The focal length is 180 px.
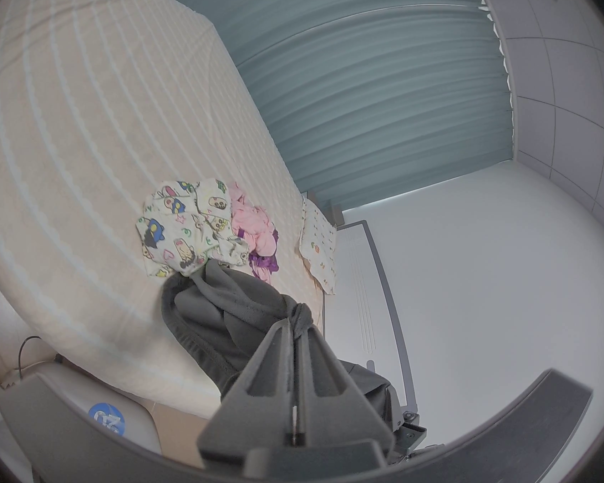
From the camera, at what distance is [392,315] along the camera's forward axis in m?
0.954

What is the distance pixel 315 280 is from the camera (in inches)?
47.39

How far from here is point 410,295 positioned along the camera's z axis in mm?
996

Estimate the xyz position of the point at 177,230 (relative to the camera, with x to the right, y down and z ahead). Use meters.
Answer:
(-0.241, -0.019, 0.315)

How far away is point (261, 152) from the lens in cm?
94.8

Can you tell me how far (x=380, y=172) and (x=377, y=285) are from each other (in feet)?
3.752

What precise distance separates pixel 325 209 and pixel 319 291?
0.987m

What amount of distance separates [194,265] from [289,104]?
157.0cm

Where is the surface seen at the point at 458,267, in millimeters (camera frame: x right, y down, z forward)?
(988, 179, 964)

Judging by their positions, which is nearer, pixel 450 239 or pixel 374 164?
pixel 450 239

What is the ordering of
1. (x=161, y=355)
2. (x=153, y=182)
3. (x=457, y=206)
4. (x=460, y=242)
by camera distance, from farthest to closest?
(x=457, y=206) > (x=460, y=242) > (x=153, y=182) > (x=161, y=355)

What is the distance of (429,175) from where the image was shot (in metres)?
1.624

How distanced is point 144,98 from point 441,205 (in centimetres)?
199.5

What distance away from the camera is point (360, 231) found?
157.4 cm

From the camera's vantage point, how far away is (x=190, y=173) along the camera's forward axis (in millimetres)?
430

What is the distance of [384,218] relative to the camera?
5.259 ft

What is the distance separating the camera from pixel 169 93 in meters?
0.367

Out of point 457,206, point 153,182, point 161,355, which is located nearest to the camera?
point 161,355

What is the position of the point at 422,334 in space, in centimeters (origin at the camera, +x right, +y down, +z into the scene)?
(62.1, 48.3, 80.5)

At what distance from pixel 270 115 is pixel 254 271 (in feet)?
4.736

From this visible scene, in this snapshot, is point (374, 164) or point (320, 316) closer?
point (320, 316)

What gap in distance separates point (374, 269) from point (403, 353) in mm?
581
